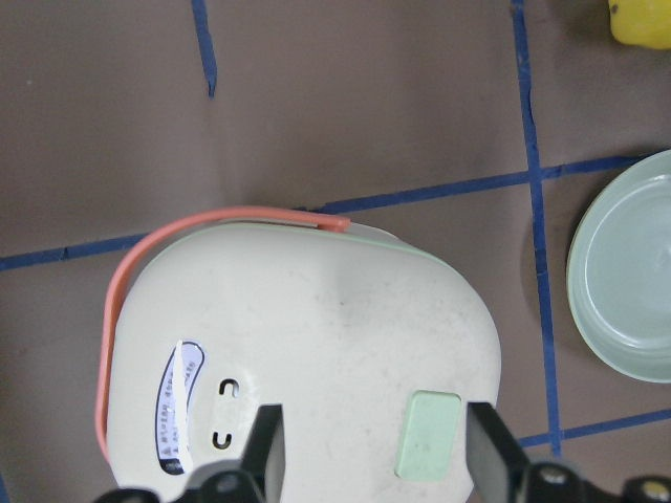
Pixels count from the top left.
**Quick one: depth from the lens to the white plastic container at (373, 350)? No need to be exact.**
Estimated at 21 cm.

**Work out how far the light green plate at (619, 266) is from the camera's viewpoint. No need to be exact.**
The camera is 40 cm from the light green plate at (619, 266).

